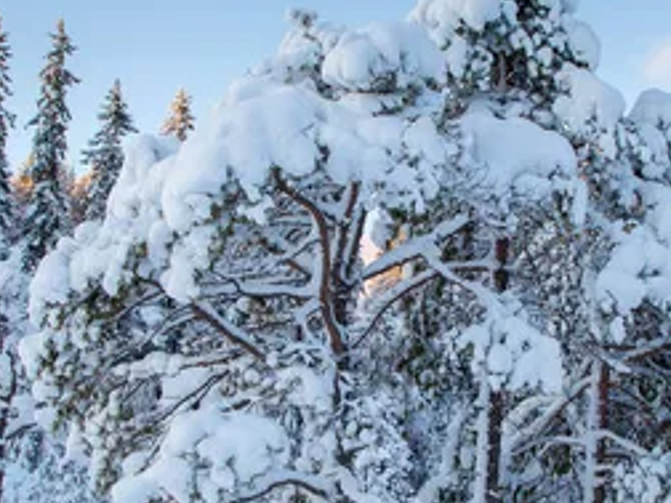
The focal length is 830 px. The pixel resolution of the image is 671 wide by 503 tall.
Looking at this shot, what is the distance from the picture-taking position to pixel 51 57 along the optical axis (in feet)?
100

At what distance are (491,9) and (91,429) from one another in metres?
6.39

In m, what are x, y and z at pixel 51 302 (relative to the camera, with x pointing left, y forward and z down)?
(2.66, 7.92, 0.49)

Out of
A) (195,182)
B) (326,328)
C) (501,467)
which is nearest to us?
(195,182)

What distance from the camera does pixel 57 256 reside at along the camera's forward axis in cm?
830

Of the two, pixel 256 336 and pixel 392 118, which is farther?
pixel 256 336

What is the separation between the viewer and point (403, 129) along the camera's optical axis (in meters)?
7.10

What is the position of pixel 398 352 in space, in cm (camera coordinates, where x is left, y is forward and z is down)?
(-82, 1071, 132)

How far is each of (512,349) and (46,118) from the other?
25362 mm

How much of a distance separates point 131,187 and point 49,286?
120 cm

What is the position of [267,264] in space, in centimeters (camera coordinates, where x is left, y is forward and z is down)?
(74, 918, 15)

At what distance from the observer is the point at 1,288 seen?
481 inches

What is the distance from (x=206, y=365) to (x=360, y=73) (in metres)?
3.58

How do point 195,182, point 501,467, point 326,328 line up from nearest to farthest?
point 195,182
point 326,328
point 501,467

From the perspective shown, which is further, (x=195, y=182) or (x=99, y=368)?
(x=99, y=368)

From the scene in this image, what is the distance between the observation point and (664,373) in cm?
977

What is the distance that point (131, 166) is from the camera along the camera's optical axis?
332 inches

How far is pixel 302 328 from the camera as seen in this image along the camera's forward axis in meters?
8.54

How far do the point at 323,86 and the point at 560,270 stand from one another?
371 cm

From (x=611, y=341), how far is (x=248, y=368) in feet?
13.3

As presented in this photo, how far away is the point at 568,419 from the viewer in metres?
10.9

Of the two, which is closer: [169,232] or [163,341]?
[169,232]

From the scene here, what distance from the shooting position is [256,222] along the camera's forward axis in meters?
6.53
